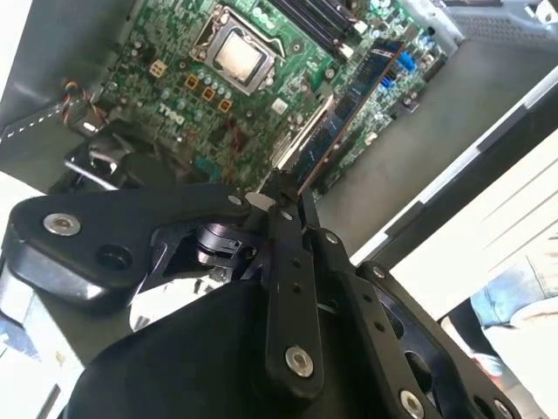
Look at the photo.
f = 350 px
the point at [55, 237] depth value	6.5 centimeters.
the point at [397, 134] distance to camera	33.1 centimeters.
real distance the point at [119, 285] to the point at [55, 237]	1.5 centimeters.
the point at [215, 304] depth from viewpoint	7.6 centimeters.
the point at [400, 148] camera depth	31.5 centimeters.
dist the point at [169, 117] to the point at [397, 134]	22.4 centimeters.
